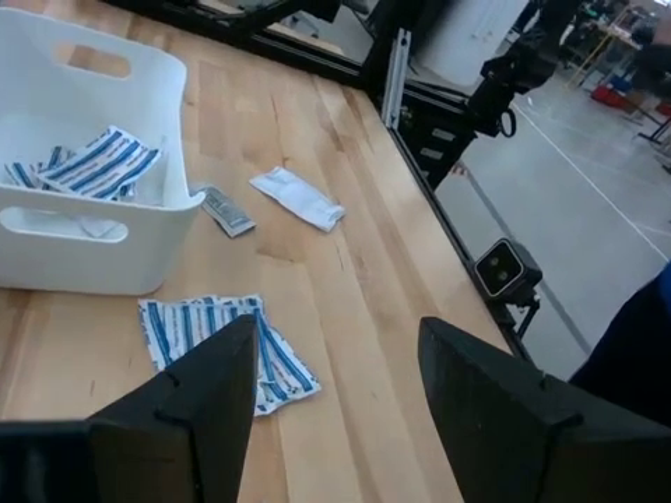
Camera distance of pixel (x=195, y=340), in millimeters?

I'd say 272 mm.

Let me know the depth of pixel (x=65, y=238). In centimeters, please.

It's 22 cm away.

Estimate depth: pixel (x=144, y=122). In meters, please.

0.38 m or so.

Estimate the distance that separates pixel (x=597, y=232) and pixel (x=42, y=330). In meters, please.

Roughly 3.57 m in a straight line.

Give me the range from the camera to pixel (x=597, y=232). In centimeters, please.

Looks like 322 cm.

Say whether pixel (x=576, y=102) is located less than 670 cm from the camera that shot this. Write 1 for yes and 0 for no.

1

